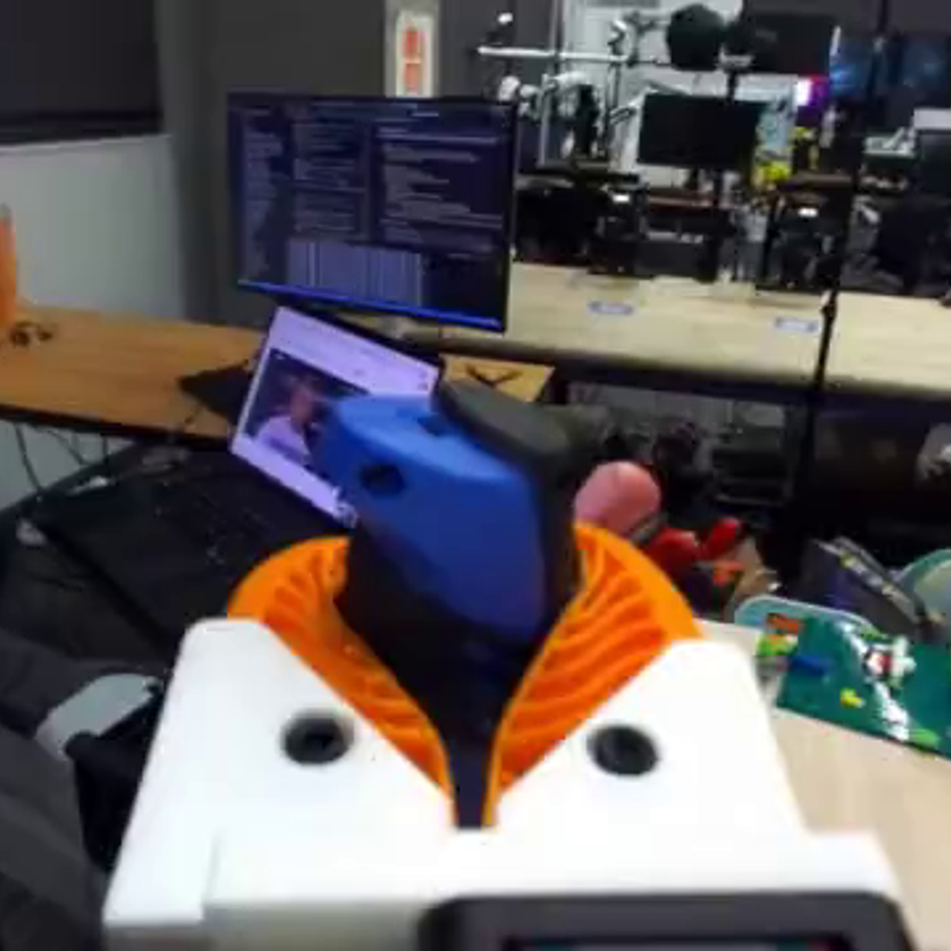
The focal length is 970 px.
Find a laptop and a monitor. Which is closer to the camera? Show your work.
Laptop: pixel (165, 532), depth: about 102.2 cm
Monitor: pixel (371, 180), depth: about 161.7 cm
Depths: 102.2 < 161.7
Closer to the camera: laptop
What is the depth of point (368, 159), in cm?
160.9
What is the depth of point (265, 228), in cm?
177.6
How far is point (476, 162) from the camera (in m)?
1.51
